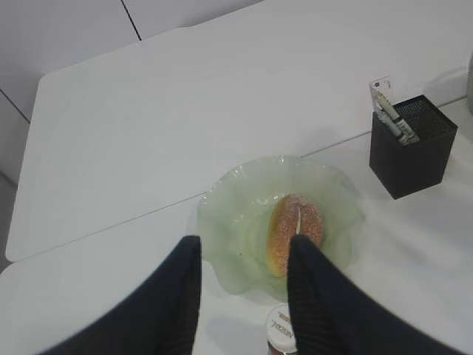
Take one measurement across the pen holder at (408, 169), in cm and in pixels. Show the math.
Actual size ≈ 12.9 cm
Opposite edges: (369, 161), (457, 129)
Apparent size = √((457 − 369)² + (161 − 129)²) = 94 px
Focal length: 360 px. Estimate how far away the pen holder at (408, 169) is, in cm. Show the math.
Depth = focal length × actual size / apparent size = 360 × 12.9 / 94 = 49.4 cm
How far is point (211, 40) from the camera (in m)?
0.930
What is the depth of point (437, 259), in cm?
44.6
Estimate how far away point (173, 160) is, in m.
0.669
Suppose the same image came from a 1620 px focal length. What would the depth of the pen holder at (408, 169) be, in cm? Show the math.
Depth = focal length × actual size / apparent size = 1620 × 12.9 / 94 = 222.3 cm
